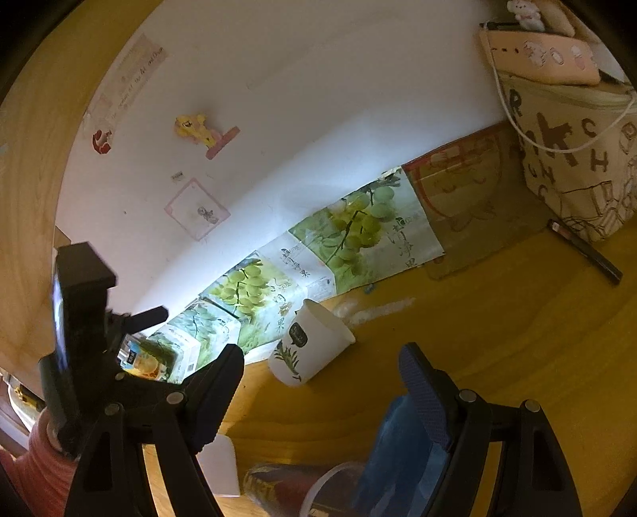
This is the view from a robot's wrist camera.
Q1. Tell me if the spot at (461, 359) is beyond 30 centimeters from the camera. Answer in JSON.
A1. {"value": false}

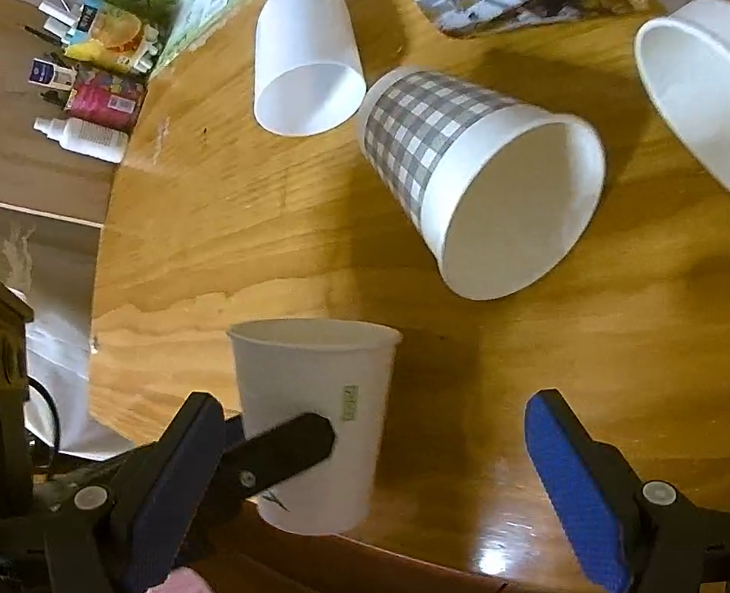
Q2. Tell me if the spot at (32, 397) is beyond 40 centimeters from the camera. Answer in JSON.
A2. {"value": true}

